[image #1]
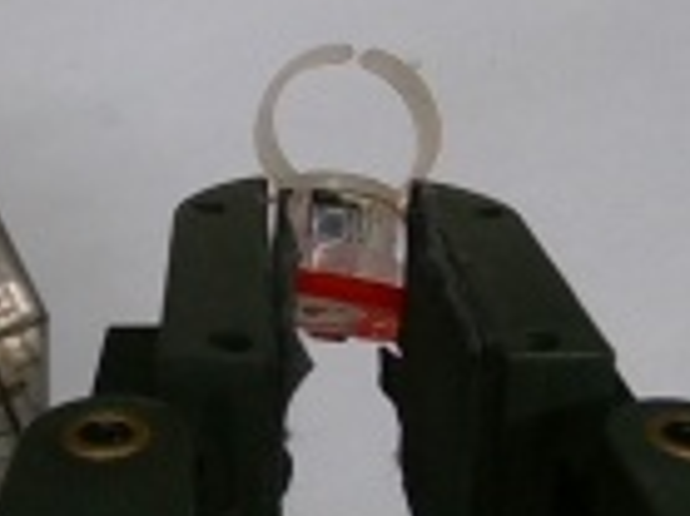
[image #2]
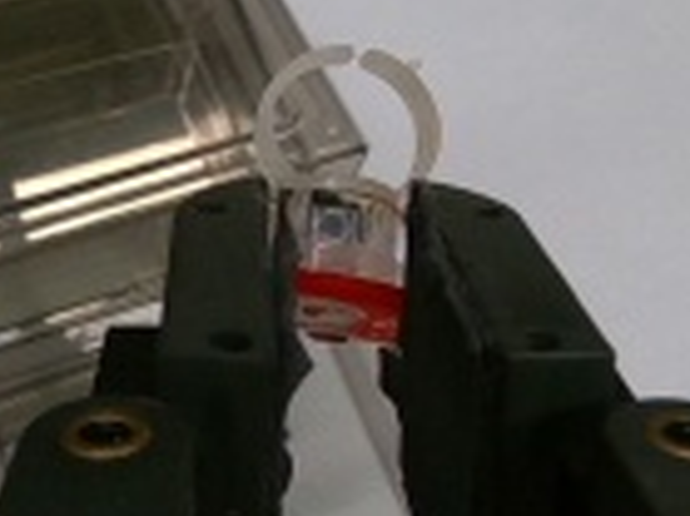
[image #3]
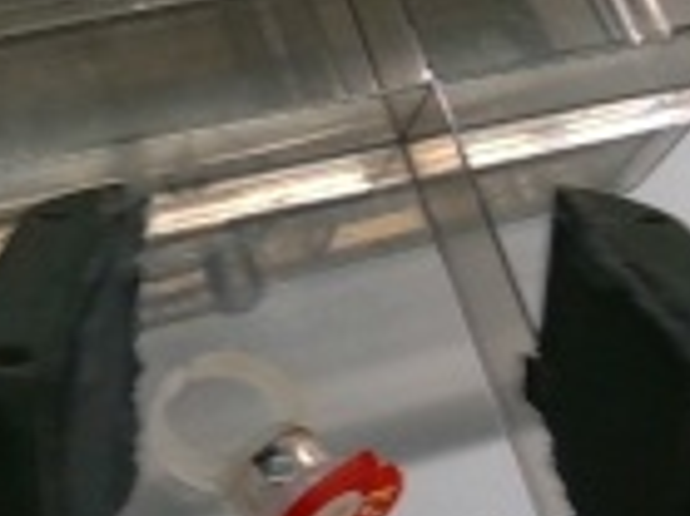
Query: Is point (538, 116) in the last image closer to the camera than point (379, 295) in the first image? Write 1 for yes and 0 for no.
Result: 0
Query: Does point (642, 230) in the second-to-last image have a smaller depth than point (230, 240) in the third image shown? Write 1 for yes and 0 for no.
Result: 0
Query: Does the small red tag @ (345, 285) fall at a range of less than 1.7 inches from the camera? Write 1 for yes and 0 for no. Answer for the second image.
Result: 0
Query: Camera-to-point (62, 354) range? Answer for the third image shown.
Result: 3.2 inches
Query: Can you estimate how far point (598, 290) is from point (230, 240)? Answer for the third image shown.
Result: 5.4 inches
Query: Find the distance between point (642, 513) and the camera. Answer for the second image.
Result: 2.8 inches
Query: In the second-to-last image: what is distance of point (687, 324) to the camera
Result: 13.3 inches
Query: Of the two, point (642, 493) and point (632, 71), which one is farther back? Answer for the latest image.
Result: point (632, 71)
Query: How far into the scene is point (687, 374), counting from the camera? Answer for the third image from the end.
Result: 12.4 inches
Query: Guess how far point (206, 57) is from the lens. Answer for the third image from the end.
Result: 12.6 inches
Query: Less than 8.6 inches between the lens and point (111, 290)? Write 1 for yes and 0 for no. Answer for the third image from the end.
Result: 0
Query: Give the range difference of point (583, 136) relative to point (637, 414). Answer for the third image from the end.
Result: 10.4 inches
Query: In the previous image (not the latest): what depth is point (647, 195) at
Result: 14.0 inches
